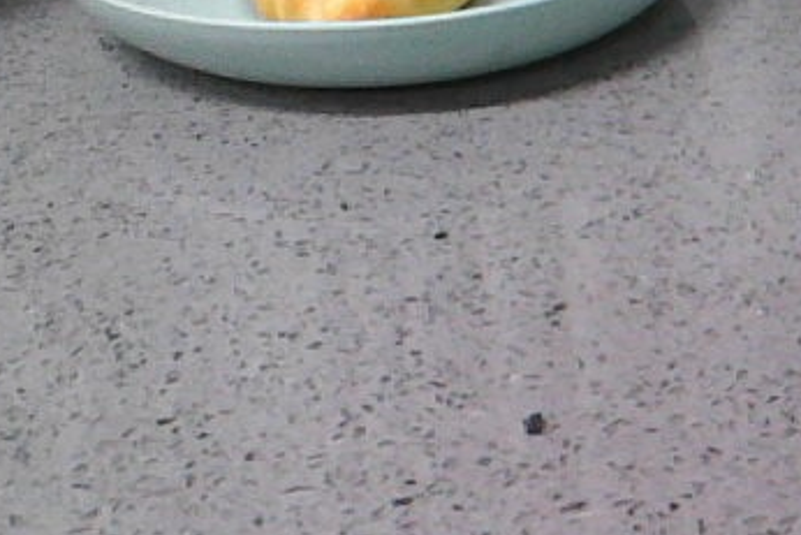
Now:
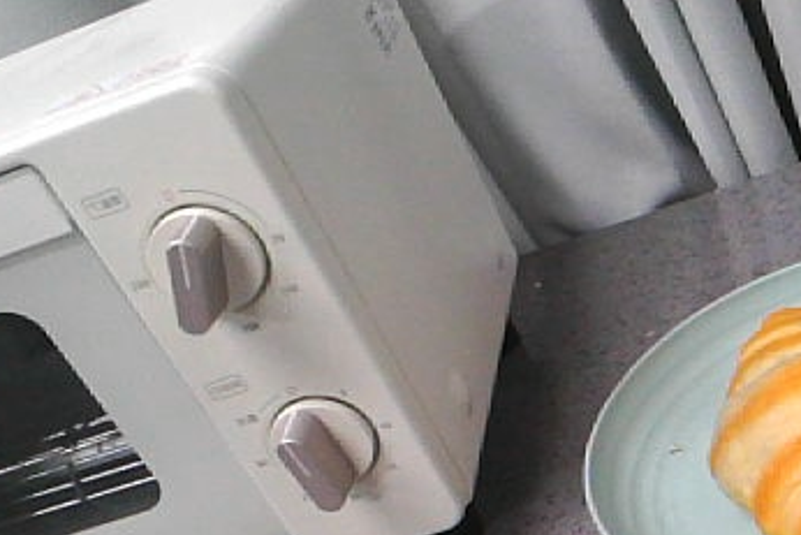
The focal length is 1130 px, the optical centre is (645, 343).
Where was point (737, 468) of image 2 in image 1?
out of view
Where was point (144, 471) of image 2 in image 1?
out of view
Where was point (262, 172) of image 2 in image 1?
out of view
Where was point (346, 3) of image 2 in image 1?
out of view
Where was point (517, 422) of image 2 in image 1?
out of view
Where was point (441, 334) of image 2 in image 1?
out of view
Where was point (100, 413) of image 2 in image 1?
out of view
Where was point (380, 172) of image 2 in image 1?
out of view
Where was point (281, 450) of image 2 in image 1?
out of view
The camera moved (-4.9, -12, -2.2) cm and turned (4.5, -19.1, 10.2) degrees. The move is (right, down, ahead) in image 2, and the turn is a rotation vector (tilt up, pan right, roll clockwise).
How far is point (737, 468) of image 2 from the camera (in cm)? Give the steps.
In image 1: out of view, so can't triangulate
Estimated depth: about 37.9 cm
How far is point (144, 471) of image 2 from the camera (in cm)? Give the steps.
In image 1: out of view, so can't triangulate
Estimated depth: about 41.6 cm
